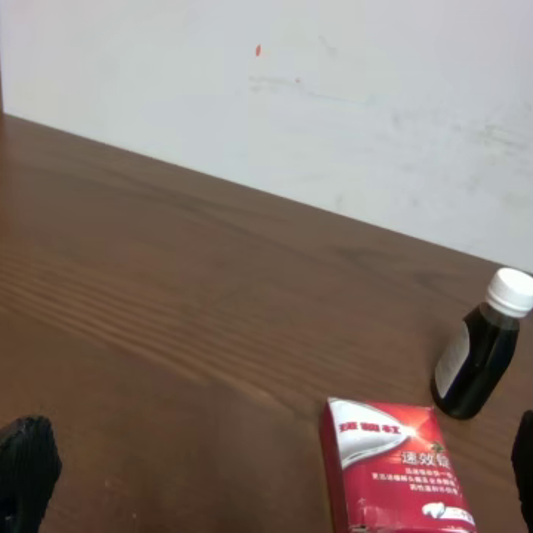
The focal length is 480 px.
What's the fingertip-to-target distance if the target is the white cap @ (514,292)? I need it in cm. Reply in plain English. The distance from the fingertips to the white cap @ (514,292) is 26.4 cm.
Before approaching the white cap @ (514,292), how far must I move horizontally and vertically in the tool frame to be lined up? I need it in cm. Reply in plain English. In the gripper frame, pointing the fingers straight at the white cap @ (514,292) calls for a shift of 15.4 cm right and 7.7 cm down.
